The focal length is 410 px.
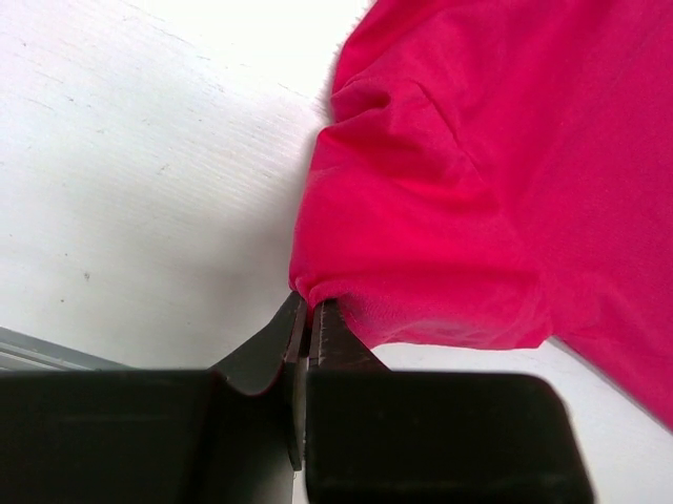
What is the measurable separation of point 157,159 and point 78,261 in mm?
70

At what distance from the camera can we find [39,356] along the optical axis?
0.230m

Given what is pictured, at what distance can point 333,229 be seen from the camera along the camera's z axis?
171 millimetres

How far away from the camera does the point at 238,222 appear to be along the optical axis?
21.7 centimetres

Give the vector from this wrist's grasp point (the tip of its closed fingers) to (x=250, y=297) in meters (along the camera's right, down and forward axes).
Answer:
(-0.038, 0.007, 0.082)

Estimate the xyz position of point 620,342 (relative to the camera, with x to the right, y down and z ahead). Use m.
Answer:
(0.187, 0.056, 0.261)

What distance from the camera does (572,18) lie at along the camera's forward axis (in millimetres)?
198

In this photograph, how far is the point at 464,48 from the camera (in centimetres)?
19.3

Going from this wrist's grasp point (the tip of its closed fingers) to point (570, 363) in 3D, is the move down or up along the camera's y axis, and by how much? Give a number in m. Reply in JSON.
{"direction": "down", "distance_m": 0.055}

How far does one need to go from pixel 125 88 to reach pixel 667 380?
37.0 centimetres

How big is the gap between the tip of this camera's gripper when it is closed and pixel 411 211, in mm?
76

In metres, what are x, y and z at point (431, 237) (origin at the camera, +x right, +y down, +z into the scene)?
(0.050, -0.009, 0.201)

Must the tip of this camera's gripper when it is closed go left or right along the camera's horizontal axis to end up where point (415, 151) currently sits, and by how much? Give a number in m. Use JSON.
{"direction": "right", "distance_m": 0.047}

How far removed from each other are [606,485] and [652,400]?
0.267 ft

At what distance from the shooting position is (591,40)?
7.89 inches

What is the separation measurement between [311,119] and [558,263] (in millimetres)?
163

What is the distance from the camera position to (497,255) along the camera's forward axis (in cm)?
22.3

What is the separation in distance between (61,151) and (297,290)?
0.464 ft

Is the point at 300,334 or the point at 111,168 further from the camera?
the point at 111,168

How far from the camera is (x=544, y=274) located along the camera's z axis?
0.777ft

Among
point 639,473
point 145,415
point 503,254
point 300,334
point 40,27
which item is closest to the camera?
point 145,415

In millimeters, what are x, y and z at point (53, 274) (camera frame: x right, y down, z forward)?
(-146, 10, 216)

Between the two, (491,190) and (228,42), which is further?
(491,190)

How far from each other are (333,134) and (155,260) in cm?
11.5

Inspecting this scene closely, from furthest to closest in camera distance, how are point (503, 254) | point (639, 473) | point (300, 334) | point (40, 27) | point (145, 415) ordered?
point (639, 473) → point (503, 254) → point (40, 27) → point (300, 334) → point (145, 415)

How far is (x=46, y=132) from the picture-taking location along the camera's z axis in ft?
0.635

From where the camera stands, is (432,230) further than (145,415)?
Yes
